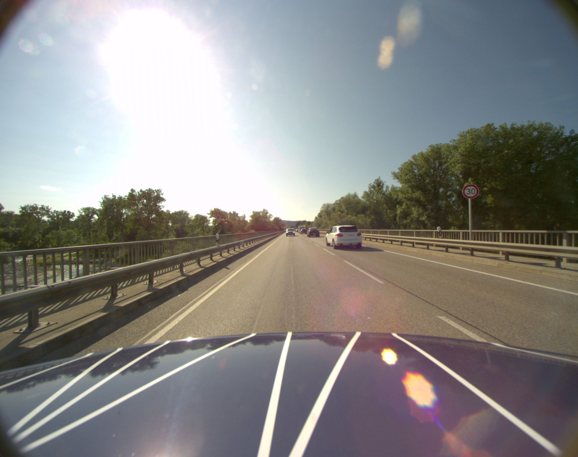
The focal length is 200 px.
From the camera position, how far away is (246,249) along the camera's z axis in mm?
15883

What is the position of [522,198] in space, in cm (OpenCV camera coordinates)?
(5650, -774, 4939)

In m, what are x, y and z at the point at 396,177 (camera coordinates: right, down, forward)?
(41.30, -20.90, 79.02)

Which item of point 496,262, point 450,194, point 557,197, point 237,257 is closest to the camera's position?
point 496,262

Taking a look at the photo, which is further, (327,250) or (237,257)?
(327,250)

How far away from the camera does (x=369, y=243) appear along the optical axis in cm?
1774

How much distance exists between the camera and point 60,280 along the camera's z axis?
4.29 metres

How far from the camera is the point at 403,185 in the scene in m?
68.8

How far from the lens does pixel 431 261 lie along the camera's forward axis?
352 inches

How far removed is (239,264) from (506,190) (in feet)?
224

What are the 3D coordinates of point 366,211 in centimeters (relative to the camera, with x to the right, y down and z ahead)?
(2311, -590, 6178)

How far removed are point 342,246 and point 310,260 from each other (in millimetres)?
3746

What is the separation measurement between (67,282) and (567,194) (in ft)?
265

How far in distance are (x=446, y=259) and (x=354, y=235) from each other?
509 cm

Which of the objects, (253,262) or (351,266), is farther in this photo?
(253,262)

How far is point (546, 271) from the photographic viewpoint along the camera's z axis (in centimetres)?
591

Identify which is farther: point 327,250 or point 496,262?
point 327,250

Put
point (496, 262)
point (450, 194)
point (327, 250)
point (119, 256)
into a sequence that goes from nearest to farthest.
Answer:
point (119, 256) < point (496, 262) < point (327, 250) < point (450, 194)

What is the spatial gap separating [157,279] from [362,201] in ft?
259

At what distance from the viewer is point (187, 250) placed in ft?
31.6

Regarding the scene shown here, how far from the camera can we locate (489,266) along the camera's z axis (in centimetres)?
700

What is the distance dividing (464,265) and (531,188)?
66.1 m

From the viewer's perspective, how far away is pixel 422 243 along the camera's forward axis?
1104 cm
